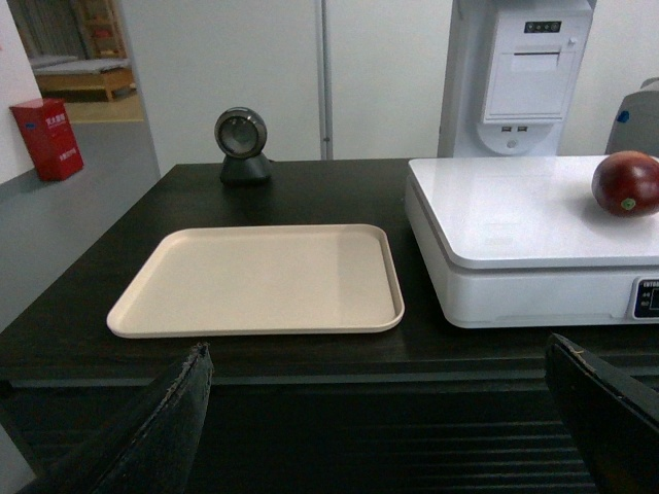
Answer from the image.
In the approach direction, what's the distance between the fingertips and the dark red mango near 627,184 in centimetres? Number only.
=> 29.3
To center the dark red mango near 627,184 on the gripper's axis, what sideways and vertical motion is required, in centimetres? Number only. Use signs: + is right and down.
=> (26.8, 7.1)
